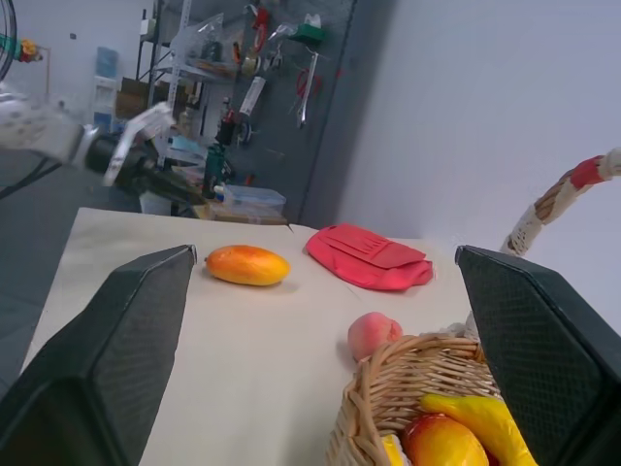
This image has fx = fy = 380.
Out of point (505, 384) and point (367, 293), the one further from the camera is point (367, 293).
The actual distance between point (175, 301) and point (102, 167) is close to 42 centimeters.
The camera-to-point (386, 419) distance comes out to 28 centimeters.
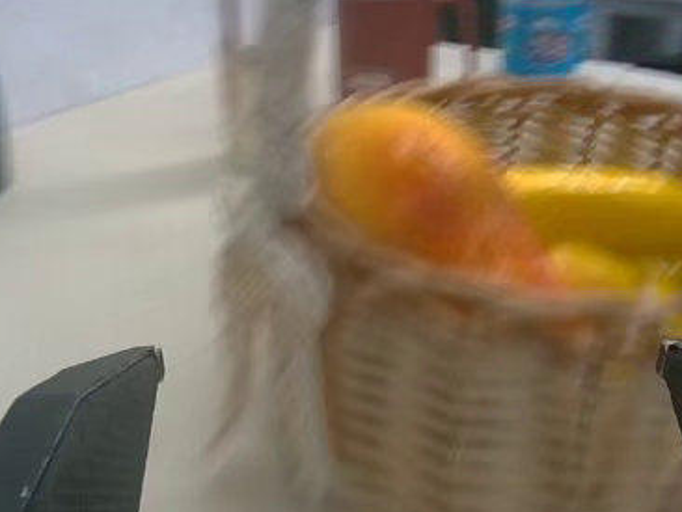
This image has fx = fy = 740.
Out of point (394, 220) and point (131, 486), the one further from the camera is point (394, 220).
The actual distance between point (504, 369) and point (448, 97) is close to 19 centimeters.
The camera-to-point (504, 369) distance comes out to 18 centimeters.
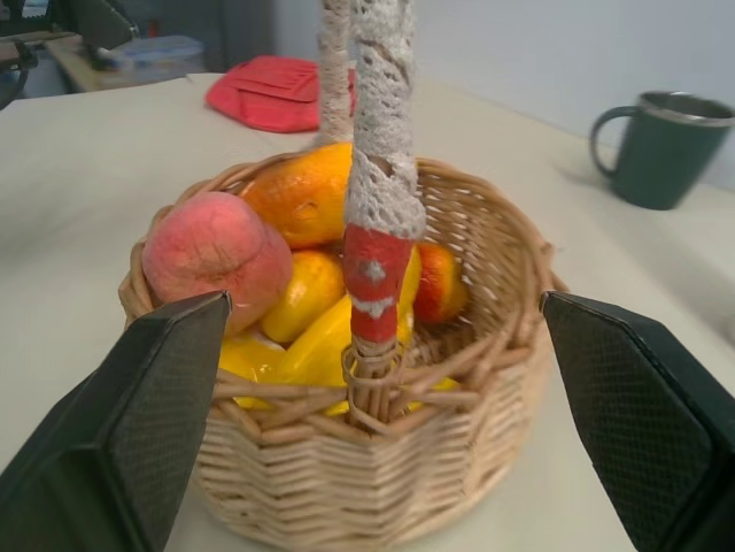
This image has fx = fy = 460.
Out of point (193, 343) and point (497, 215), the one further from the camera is point (497, 215).
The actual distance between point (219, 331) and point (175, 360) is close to 2 centimeters.
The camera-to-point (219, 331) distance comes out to 10 centimeters.
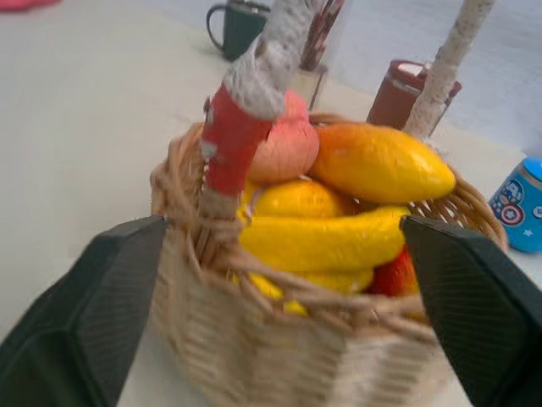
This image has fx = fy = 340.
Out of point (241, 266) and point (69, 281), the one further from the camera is point (241, 266).
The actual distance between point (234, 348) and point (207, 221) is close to 6 centimeters.
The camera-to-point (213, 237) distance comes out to 13 centimeters.
